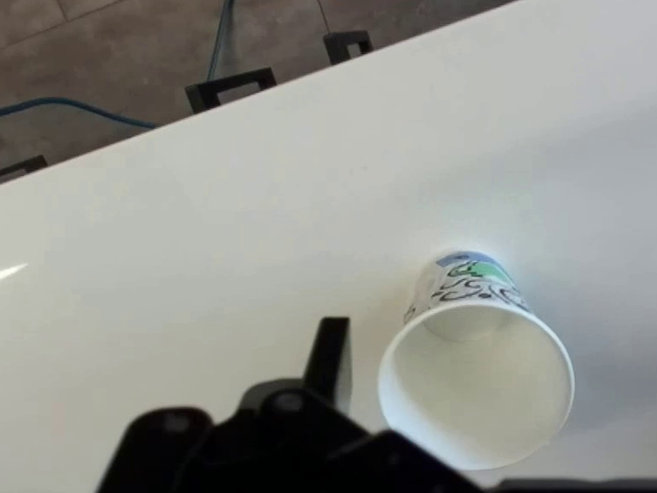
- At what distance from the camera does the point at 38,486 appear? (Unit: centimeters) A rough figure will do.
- 49 centimeters
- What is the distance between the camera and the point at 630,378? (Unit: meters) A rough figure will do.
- 0.39 meters
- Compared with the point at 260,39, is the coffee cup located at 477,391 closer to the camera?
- yes
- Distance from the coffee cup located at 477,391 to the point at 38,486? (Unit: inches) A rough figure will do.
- 14 inches
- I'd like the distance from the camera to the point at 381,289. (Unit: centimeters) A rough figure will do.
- 39 centimeters
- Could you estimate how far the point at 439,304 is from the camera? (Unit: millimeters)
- 276 millimeters
